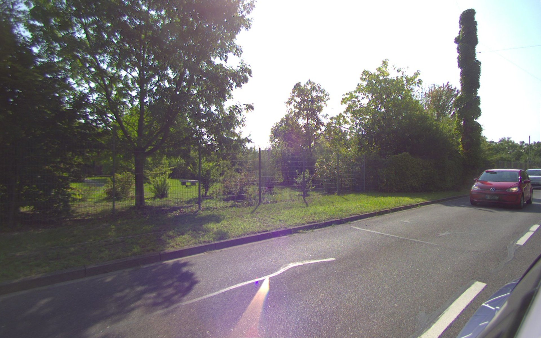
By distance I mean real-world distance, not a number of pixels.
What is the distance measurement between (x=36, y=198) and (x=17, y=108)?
7.13ft

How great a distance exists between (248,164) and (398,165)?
30.2 ft

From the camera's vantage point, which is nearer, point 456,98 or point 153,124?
point 153,124

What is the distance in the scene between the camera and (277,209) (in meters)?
9.10

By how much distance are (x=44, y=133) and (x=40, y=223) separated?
2149mm

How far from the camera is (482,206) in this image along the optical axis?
413 inches

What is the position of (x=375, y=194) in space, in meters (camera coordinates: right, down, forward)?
(5.37, 1.35, 13.87)

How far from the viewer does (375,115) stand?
19.7 meters

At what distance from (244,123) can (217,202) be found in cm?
323

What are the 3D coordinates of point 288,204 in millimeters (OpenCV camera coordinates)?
(772, 1358, 10161)

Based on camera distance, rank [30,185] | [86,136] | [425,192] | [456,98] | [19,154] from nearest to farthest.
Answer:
[19,154] → [30,185] → [86,136] → [425,192] → [456,98]

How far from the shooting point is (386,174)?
1629 cm

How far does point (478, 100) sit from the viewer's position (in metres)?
17.9

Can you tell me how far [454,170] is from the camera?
16890 mm

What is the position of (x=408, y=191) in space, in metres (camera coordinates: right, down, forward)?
(7.91, 1.38, 15.58)

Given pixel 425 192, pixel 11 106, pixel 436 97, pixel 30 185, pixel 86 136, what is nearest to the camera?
pixel 11 106

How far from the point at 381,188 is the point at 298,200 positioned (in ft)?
22.4

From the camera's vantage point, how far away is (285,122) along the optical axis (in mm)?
34941

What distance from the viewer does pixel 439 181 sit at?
643 inches

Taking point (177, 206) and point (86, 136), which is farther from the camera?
point (177, 206)

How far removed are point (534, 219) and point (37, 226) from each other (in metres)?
13.0

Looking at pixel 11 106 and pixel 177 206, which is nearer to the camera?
pixel 11 106

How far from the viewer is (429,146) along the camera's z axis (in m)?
17.0
